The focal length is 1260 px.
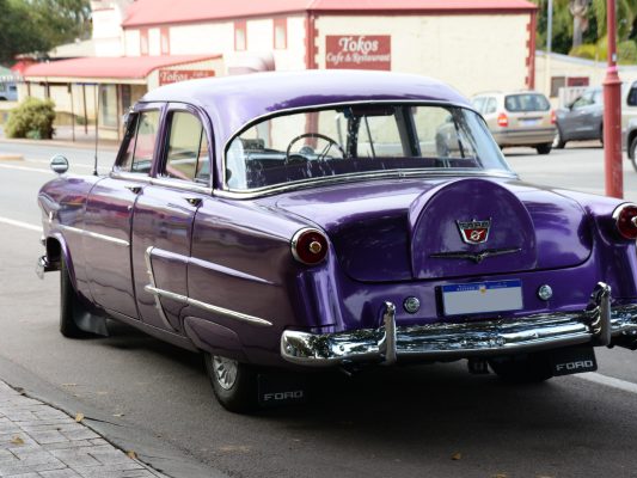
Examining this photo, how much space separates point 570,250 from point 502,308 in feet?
1.62

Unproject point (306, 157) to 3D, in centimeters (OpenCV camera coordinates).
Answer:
(-6, -43, 660)

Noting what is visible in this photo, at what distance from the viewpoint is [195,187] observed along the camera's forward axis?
21.6ft

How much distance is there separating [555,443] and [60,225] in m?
3.94

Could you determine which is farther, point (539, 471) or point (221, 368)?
point (221, 368)

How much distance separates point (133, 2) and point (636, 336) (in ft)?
182

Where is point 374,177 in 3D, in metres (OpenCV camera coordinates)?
(0.29, -0.31, 6.44)

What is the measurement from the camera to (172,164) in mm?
7083

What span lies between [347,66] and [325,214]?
1523 inches

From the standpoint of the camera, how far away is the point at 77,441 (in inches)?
205

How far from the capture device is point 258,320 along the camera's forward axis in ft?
18.6

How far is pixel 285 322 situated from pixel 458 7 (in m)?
39.4

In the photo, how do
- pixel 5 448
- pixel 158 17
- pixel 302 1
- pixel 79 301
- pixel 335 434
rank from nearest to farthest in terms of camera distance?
1. pixel 5 448
2. pixel 335 434
3. pixel 79 301
4. pixel 302 1
5. pixel 158 17

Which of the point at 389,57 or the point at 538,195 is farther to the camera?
the point at 389,57

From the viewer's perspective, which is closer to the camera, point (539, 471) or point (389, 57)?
point (539, 471)

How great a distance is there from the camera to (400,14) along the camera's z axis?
4356 cm

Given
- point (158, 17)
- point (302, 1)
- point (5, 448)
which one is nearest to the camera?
point (5, 448)

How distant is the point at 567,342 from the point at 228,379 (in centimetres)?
173

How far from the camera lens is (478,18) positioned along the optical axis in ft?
145

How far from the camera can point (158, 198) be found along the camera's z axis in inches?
269

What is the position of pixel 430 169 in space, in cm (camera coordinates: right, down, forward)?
(60, -37, 667)

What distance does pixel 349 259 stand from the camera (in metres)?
5.52

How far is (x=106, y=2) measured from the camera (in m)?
60.8
